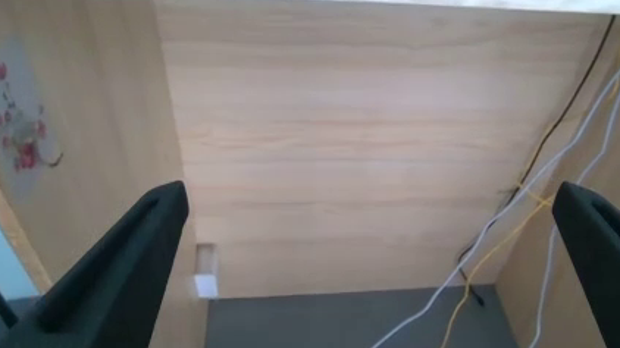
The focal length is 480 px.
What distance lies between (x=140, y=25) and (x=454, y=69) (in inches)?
18.97

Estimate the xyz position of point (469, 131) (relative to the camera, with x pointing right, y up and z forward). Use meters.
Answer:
(0.292, 0.075, 0.894)

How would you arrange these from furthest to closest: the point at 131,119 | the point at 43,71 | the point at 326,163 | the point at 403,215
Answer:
the point at 403,215 → the point at 326,163 → the point at 131,119 → the point at 43,71

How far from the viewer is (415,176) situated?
95.3 cm

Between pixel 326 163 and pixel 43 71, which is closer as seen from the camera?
pixel 43 71

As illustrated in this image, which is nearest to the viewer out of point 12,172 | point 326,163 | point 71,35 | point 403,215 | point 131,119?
point 12,172

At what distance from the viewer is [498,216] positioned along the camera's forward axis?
41.22 inches

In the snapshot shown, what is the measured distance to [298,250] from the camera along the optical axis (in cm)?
105.5

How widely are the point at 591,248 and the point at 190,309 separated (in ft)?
2.889

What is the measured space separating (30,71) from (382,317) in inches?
37.54

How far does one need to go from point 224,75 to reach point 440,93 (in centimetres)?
35.8

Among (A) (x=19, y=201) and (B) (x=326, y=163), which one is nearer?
(A) (x=19, y=201)

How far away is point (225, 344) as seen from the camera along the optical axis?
1056 mm

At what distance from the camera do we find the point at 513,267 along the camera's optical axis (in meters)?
1.119

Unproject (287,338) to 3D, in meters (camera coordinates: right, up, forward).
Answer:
(-0.054, -0.377, 1.078)

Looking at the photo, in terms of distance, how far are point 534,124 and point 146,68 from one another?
0.676 meters

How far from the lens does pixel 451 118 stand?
86.9cm

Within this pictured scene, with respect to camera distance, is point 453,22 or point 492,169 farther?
point 492,169

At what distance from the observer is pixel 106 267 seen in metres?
0.099

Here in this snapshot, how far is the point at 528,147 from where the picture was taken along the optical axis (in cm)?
93.6

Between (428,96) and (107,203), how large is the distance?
550 mm

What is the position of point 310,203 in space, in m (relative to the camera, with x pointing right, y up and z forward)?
(-0.001, -0.063, 0.963)

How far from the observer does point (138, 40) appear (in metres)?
0.604
